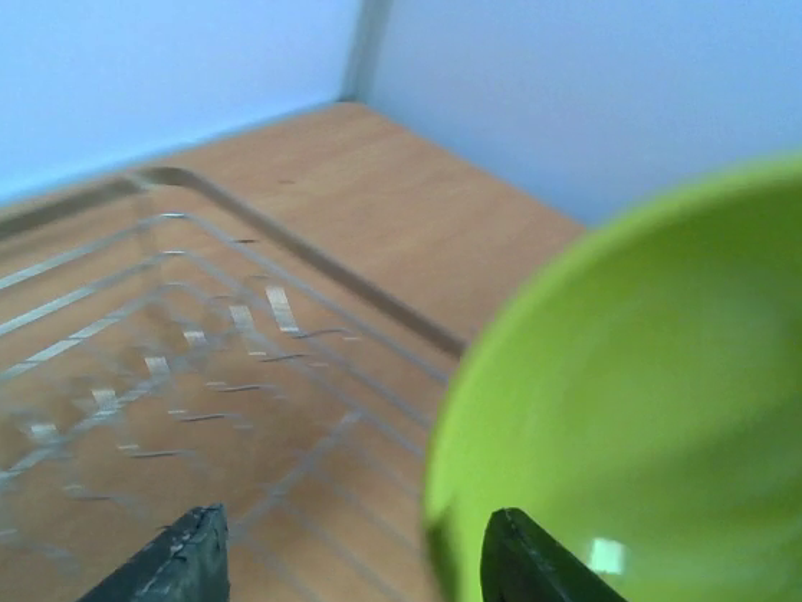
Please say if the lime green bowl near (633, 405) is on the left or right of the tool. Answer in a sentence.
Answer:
To center on the lime green bowl near (633, 405), the arm must translate right.
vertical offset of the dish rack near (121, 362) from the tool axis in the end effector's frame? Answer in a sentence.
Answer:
In gripper coordinates, the vertical correction needed to align with the dish rack near (121, 362) is 11.1 centimetres down.
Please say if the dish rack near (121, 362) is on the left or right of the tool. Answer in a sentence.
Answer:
To center on the dish rack near (121, 362), the arm must translate left.
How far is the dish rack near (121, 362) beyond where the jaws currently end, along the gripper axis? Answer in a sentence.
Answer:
To be level with the dish rack near (121, 362), the gripper must still advance 26.8 centimetres.
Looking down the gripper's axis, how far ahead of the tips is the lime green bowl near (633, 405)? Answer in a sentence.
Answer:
Along where the gripper points, the separation between its tips and the lime green bowl near (633, 405) is 3.5 centimetres.
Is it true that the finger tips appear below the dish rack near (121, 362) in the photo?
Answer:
Yes.
